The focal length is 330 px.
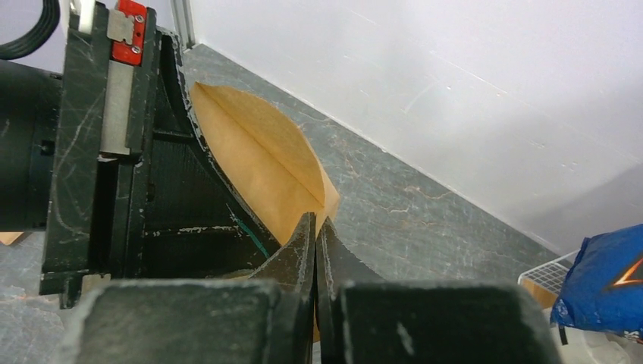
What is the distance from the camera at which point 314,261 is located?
9.3 cm

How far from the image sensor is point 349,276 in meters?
0.080

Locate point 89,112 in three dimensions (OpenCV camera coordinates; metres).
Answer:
(-0.067, -0.020, 0.095)

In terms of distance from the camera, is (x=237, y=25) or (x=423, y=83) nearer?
(x=423, y=83)

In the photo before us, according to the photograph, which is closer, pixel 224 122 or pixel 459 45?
pixel 224 122

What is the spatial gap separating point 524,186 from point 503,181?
35 millimetres

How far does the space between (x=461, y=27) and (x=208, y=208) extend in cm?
49.2

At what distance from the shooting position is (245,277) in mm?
155

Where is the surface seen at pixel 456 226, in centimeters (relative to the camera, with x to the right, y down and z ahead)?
(26.7, 8.6, 63.8)

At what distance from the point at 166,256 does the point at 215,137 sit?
54 millimetres

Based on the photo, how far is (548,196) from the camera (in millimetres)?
584

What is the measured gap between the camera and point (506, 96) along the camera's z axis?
1.683 ft

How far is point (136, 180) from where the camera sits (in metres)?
0.113

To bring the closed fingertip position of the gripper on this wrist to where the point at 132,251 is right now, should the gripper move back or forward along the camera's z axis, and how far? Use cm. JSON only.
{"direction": "back", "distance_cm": 3.7}

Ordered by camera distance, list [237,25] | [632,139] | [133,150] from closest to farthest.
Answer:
[133,150], [632,139], [237,25]

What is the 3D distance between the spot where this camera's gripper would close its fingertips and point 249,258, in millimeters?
39

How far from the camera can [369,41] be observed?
57.5 centimetres

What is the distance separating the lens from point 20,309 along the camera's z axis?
1.413ft

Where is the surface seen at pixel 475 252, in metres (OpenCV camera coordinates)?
(0.293, 0.132, 0.613)

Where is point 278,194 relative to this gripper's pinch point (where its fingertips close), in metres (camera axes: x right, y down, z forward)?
(-0.018, -0.012, 0.006)

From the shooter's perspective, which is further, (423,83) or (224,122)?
(423,83)

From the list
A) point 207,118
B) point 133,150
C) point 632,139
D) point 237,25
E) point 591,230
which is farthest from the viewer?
point 237,25

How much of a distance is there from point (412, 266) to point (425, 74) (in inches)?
13.14

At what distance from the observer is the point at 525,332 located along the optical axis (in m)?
0.031

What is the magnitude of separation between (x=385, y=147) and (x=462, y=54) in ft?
0.822

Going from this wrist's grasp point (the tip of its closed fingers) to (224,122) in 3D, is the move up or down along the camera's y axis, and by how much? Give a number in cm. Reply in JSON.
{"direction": "up", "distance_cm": 4.5}
